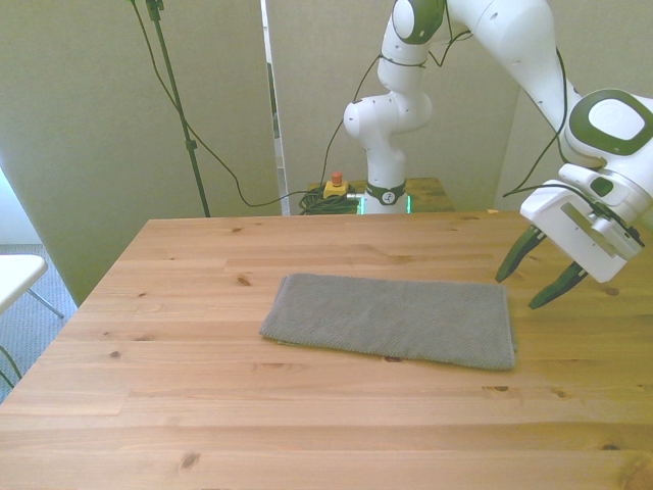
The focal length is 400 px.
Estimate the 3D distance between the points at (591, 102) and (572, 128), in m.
0.040
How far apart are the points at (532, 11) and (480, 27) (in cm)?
8.2
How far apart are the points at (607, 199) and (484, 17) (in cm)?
35.9
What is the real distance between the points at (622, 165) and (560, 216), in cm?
10.8
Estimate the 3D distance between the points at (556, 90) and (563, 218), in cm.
26.9
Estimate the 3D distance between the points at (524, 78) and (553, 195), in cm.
26.8
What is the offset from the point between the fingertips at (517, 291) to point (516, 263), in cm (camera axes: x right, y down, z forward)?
-1.7, -4.7, -3.3
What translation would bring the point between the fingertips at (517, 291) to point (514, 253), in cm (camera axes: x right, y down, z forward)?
-1.7, -6.2, -2.7
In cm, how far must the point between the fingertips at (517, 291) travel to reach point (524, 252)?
7.6
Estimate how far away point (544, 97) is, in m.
0.720
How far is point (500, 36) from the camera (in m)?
0.663
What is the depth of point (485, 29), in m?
0.680
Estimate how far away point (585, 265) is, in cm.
62.9
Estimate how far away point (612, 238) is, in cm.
61.2
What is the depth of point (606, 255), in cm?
62.3
